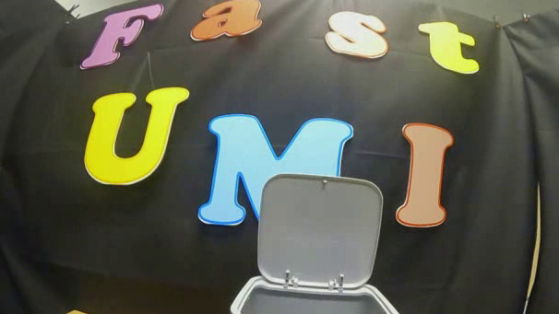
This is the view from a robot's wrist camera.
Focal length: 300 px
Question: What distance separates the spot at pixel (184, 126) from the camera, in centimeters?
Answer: 71.7

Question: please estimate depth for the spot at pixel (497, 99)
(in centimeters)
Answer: 71.6

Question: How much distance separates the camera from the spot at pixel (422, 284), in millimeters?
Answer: 641

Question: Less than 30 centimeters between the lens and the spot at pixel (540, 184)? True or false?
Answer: False.

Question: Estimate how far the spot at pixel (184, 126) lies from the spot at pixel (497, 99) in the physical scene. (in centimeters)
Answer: 89.5

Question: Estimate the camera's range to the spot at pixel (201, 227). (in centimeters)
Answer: 65.7

